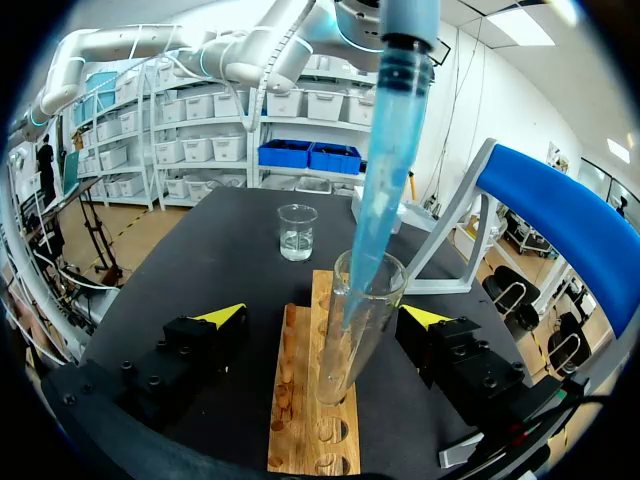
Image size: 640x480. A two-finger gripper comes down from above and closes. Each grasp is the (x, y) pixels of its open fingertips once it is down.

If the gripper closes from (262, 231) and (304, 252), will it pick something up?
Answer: No

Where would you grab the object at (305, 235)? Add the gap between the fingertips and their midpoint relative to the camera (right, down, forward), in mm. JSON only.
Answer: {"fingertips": [[271, 226], [321, 229]], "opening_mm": 86, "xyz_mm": [-48, -10, 362]}

